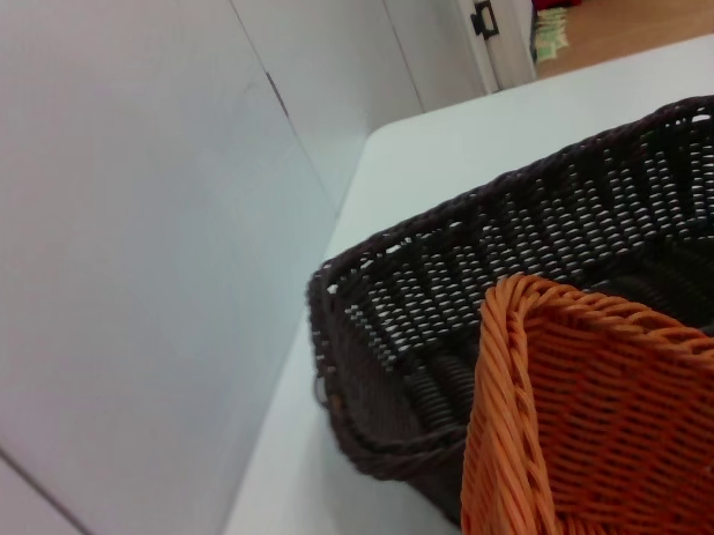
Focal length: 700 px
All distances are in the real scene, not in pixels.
Can you measure the spot at (671,128) to the spot at (289,95)?
=> My estimate is 0.364 meters.
Can you measure the spot at (443,247) to the spot at (23,362)?
=> My estimate is 0.323 meters.
Can you measure the spot at (44,77) to the spot at (402,185)?
=> My estimate is 0.456 meters.
Need depth of the spot at (402,185) from the camera.
=> 0.814 meters from the camera.
Is the spot at (565,136) farther from the camera than the spot at (443,247), or is it the other way around?
=> The spot at (565,136) is more distant.
the spot at (44,77) further from lens than the spot at (671,128)
=> No.
closest to cam between the spot at (289,95) and the spot at (23,362)?
=> the spot at (23,362)
